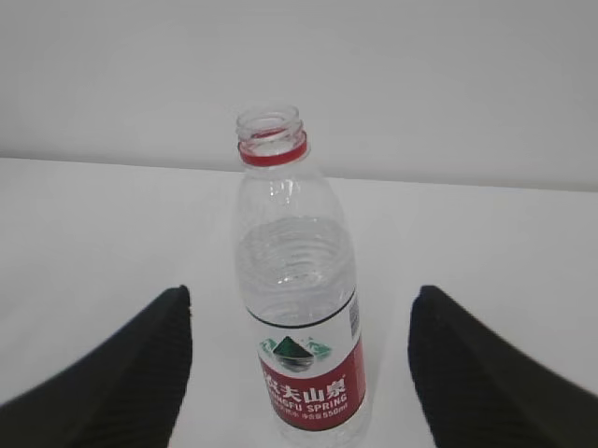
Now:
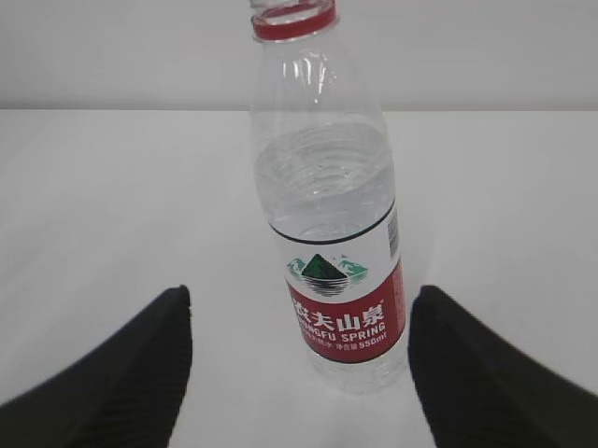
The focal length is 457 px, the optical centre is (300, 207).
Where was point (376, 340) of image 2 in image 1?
[338, 410]
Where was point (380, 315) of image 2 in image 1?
[342, 388]
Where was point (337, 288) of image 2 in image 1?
[304, 366]
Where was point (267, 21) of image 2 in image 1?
[252, 150]
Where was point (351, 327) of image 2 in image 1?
[316, 399]
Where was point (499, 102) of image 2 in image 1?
[453, 176]
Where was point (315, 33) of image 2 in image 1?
[290, 162]
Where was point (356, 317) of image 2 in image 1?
[320, 390]
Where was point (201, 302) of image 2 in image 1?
hidden
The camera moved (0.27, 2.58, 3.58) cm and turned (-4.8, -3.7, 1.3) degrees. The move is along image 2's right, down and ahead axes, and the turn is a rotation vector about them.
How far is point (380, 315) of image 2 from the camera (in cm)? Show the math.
Match in image 1: (342, 388)
Lens distortion: small
Without the rotation = (342, 388) rotated by (4.8, 3.7, -1.3) degrees = (374, 345)
Shift in y = 345 - 315 = 30 px
Pixels from centre = 345 - 207 = 138 px
Depth = (focal length · move down - pixels from centre · move ahead) / shift = (457 · 2.58 - 138 · 3.58) / 30 = (1179.06 - 494.04) / 30 = 685.02 / 30 = 22.8 cm
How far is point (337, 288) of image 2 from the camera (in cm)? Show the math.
Match in image 1: (304, 366)
Lens distortion: small
Without the rotation = (304, 366) rotated by (4.8, 3.7, -1.3) degrees = (336, 324)
Shift in y = 324 - 288 = 36 px
Pixels from centre = 324 - 207 = 117 px
Depth = (focal length · move down - pixels from centre · move ahead) / shift = (457 · 2.58 - 117 · 3.58) / 36 = (1179.06 - 418.86) / 36 = 760.2 / 36 = 21.1 cm
